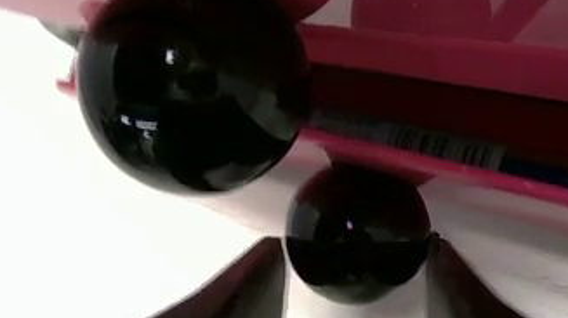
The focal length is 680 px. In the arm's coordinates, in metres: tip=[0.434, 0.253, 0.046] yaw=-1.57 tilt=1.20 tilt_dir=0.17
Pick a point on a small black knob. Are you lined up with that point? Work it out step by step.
Small black knob: pixel (356, 226)
Where the gripper would land if lowered vertically: (353, 256)
Gap right in the image ≈ 0.009 m
Gap up in the image ≈ 0.003 m
Image right, in the arm's axes = (cos(yaw), sin(yaw)) = (cos(-1.57), sin(-1.57)) = (0.001, -1.000)
Image up, in the arm's axes = (-sin(yaw), cos(yaw)) = (1.000, 0.001)
Move = gap right · image right + gap up · image up = 0.009 · (0.001, -1.000) + 0.003 · (1.000, 0.001) = (0.003, -0.009) m
New position = tip + move = (0.434, 0.253) + (0.003, -0.009) = (0.437, 0.244) m
Length of the move = √(0.003² + (-0.009)²) = 0.009 m
Lined up (within 0.02 m)? 0.009 < 0.02, so yes
